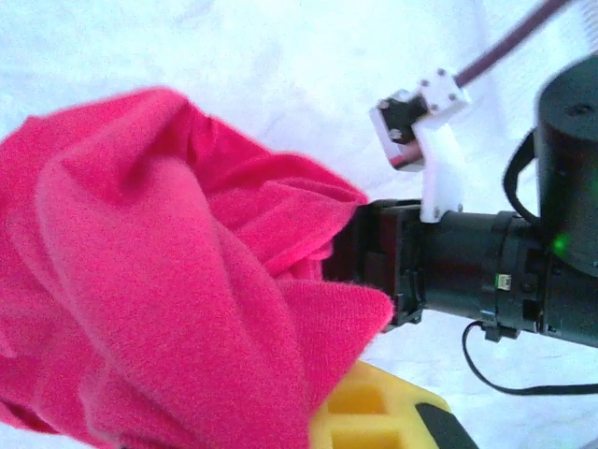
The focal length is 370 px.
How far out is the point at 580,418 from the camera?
0.451 meters

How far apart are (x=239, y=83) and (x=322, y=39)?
4.49 inches

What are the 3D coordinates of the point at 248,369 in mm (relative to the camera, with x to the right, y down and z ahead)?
(-8, 25, 63)

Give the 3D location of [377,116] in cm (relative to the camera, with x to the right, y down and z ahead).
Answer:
(4.7, -6.1, 20.5)

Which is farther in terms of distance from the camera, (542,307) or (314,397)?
(542,307)

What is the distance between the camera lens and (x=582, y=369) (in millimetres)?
463

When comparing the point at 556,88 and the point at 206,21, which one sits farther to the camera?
the point at 206,21

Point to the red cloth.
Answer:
[140, 282]

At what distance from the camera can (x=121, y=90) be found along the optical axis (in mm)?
325

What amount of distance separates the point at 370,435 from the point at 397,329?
34.9cm

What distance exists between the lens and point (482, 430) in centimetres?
40.2

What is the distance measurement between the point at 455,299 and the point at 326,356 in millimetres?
132

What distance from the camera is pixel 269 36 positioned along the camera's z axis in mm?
381

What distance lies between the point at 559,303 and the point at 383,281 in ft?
0.242

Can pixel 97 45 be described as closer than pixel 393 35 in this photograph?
Yes

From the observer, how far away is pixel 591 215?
0.116 metres

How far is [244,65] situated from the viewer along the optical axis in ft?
1.204

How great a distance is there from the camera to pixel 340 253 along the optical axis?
0.678 feet
